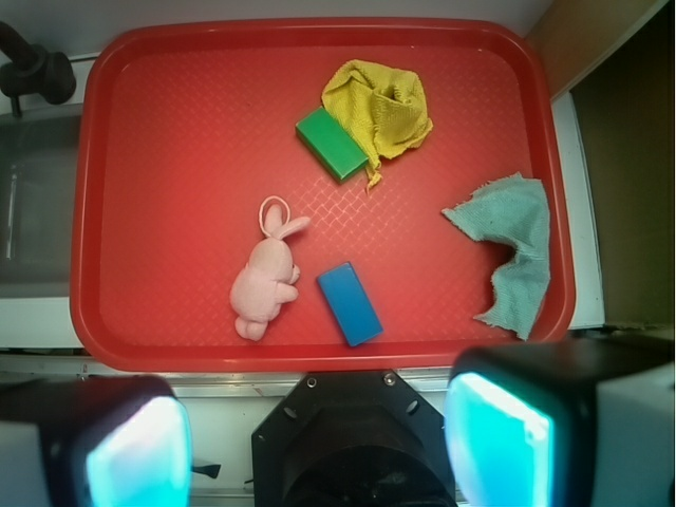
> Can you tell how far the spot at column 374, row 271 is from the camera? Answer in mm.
284 mm
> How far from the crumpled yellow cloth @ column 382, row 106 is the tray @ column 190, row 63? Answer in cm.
17.3 cm
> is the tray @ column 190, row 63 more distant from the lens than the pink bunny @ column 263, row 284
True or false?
true
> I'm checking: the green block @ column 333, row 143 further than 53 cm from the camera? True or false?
false
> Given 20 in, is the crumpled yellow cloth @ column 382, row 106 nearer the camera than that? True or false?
true
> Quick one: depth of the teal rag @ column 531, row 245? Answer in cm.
26.4 cm
